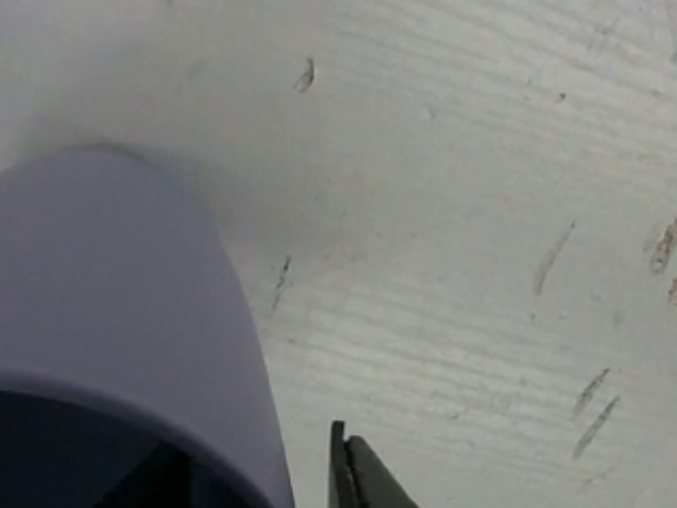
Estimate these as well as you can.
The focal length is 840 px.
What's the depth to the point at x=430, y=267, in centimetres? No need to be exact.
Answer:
Along the camera's viewing axis, the point at x=430, y=267 is 20 cm out.
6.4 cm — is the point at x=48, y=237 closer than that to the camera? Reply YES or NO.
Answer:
NO
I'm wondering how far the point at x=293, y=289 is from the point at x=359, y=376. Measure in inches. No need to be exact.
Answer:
The Euclidean distance from the point at x=359, y=376 to the point at x=293, y=289 measures 1 in.
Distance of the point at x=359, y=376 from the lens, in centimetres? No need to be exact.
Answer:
From the viewpoint of this photo, the point at x=359, y=376 is 21 cm away.
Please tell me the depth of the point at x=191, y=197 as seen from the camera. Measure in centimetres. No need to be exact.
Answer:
The z-distance from the camera to the point at x=191, y=197 is 19 cm.
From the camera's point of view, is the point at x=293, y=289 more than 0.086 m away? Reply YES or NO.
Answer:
YES
